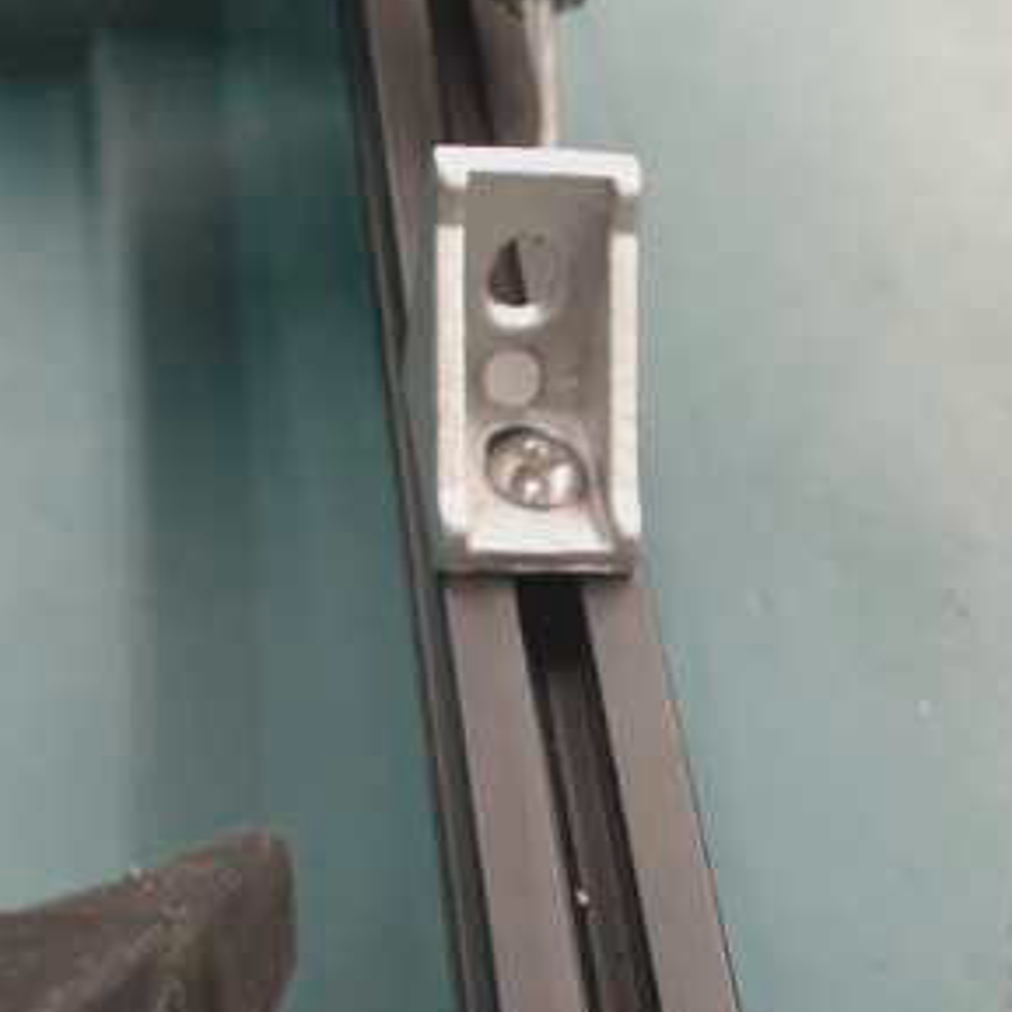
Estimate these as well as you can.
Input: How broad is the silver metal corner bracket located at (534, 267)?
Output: 0.7 inches.
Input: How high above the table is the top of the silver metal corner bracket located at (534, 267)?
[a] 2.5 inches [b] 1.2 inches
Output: a
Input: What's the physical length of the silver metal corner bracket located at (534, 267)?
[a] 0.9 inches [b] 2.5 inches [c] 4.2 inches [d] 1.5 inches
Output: d
